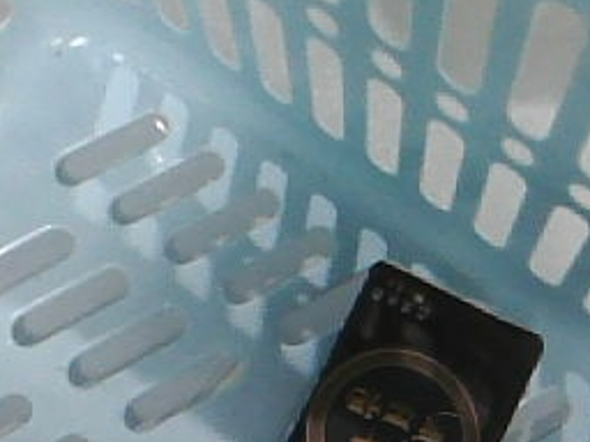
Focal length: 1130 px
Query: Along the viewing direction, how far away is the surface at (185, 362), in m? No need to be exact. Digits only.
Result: 0.35
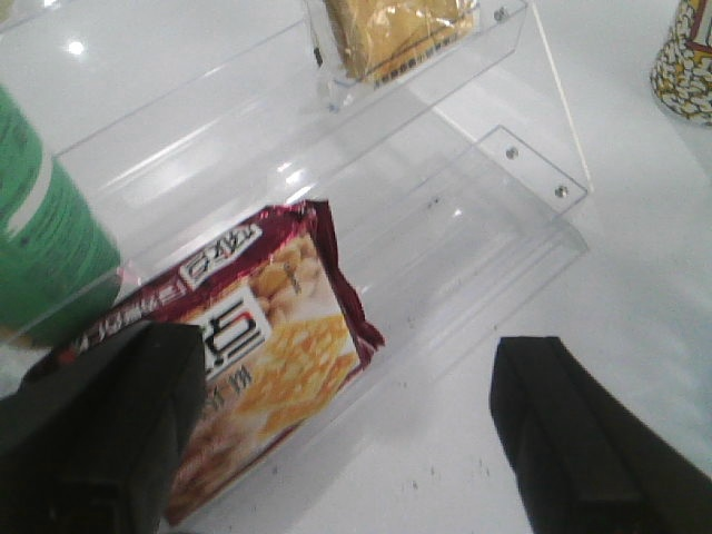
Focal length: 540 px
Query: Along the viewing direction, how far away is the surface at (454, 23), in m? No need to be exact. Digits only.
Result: 0.30
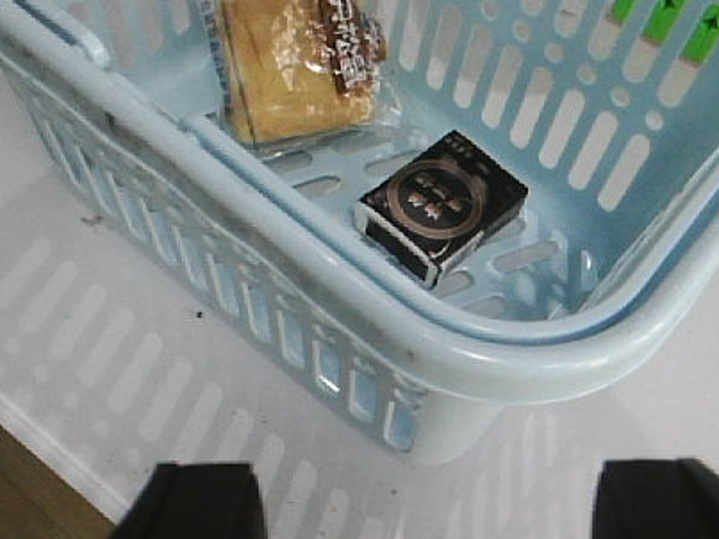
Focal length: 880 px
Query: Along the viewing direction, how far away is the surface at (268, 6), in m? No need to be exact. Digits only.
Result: 0.43
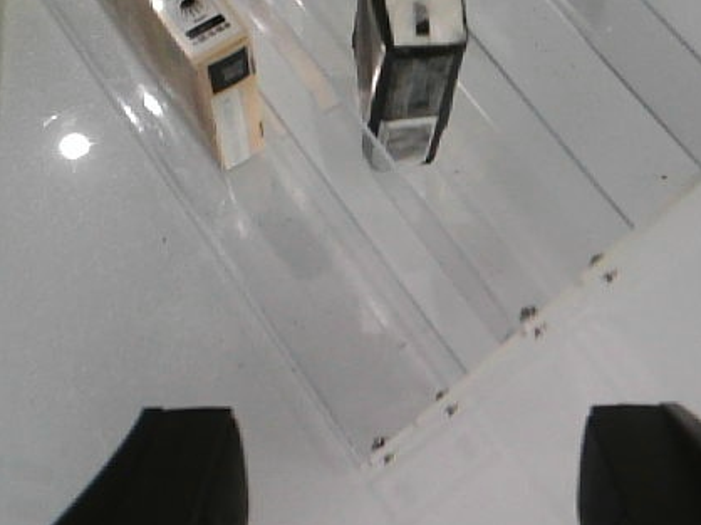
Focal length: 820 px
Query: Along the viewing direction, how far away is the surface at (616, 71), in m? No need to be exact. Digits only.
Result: 0.40
